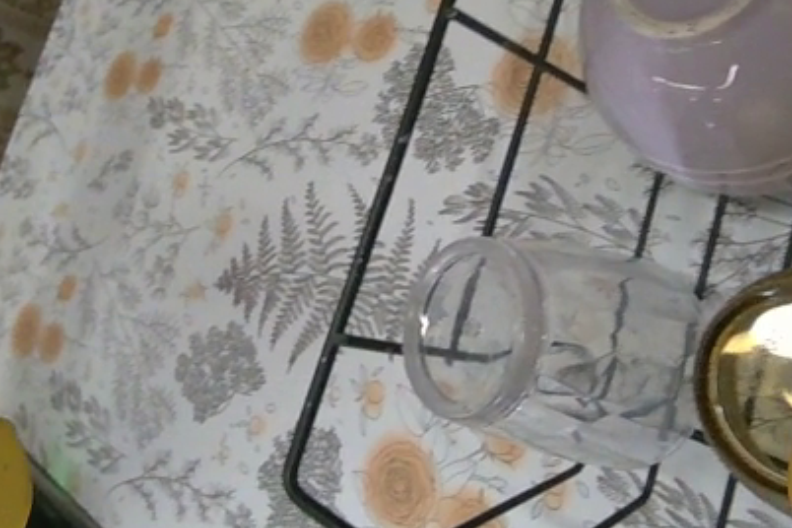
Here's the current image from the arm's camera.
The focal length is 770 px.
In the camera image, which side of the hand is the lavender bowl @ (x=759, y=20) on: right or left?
right
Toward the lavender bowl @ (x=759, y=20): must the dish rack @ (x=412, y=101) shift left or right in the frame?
right
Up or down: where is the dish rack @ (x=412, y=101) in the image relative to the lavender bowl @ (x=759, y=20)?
down
